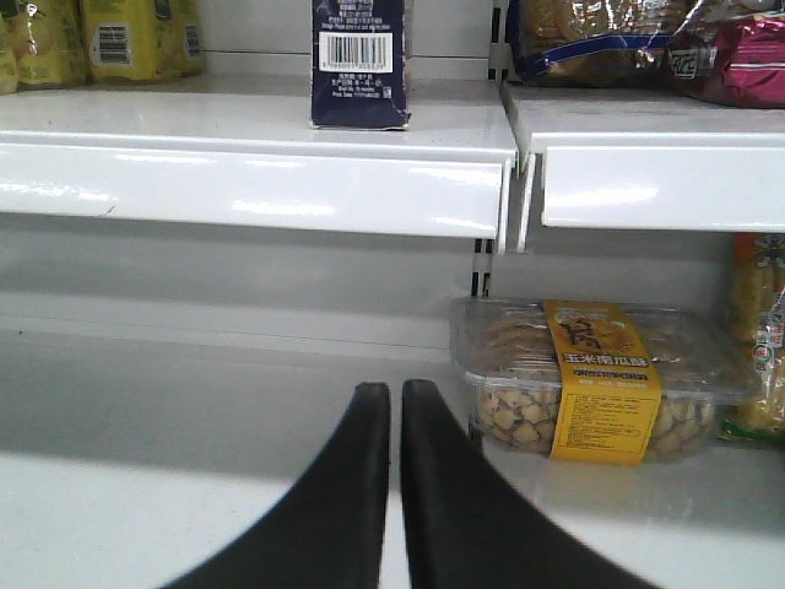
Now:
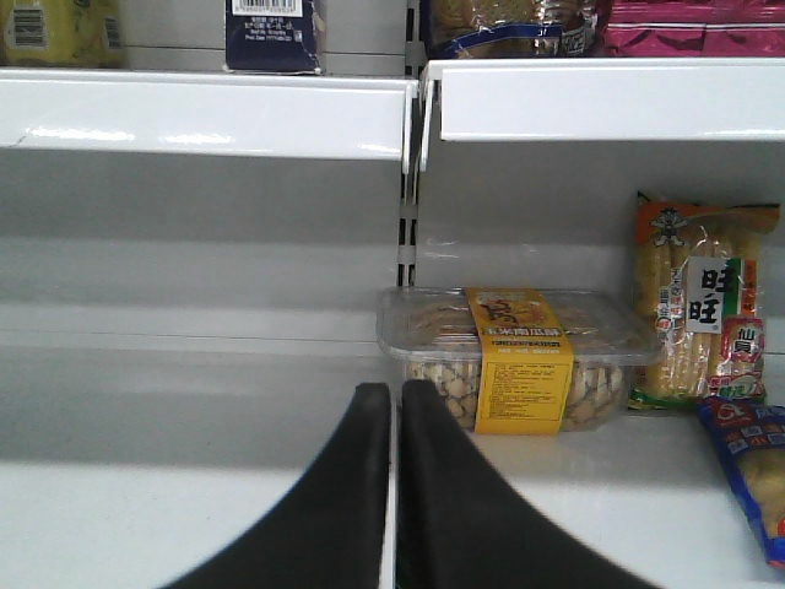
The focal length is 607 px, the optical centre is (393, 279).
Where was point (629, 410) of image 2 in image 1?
[718, 440]
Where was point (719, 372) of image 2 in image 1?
out of view
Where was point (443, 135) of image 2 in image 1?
[544, 220]
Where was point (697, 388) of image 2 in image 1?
out of view
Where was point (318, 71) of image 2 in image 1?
[406, 126]
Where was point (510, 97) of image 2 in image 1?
[623, 178]
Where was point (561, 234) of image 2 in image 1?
[650, 247]
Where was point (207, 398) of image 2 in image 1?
[281, 402]
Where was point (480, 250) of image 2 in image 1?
[560, 261]
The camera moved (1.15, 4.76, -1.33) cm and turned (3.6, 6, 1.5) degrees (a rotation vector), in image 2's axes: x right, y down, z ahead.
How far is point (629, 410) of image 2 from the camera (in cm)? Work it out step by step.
Match in image 1: (718, 440)
Lens distortion: small
Without the rotation = (718, 440) rotated by (-3.6, -6, -1.5) degrees = (650, 465)
Parallax in y = 465 − 410 = 55 px
Pixels from centre = 465 − 279 = 186 px
Depth = (focal length × move down − pixels from centre × move ahead) / parallax = (607 × 4.76 − 186 × (-1.33)) / 55 = (2889.32 − (-247.38)) / 55 = 3136.7 / 55 = 57.0 cm
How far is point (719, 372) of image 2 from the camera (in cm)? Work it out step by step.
Match in image 1: out of view, so can't triangulate
Depth ≈ 55.8 cm
